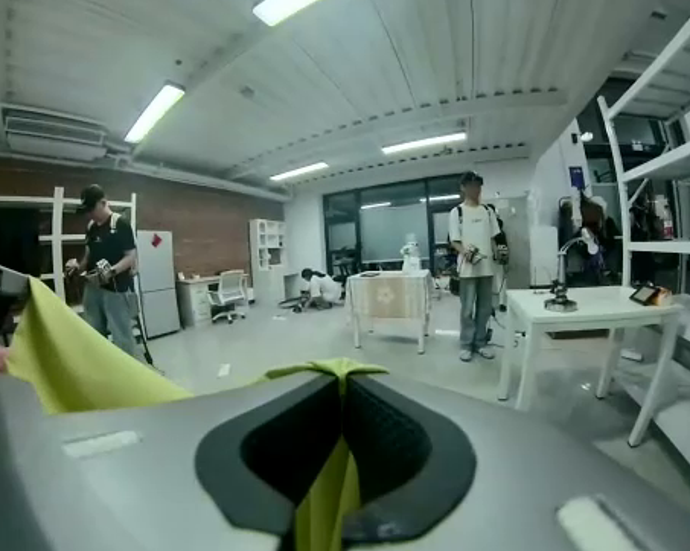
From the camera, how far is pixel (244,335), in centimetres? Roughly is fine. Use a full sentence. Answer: The z-distance from the camera to pixel (244,335) is 280 centimetres.
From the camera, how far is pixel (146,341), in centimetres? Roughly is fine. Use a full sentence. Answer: The z-distance from the camera to pixel (146,341) is 240 centimetres.
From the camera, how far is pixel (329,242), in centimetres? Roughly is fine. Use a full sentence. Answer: The z-distance from the camera to pixel (329,242) is 496 centimetres.
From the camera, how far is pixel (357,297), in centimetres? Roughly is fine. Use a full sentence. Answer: The z-distance from the camera to pixel (357,297) is 226 centimetres.
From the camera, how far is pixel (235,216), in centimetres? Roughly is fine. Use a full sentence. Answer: The z-distance from the camera to pixel (235,216) is 430 centimetres.
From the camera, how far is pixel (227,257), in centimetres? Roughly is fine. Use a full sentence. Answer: The z-distance from the camera to pixel (227,257) is 417 centimetres.
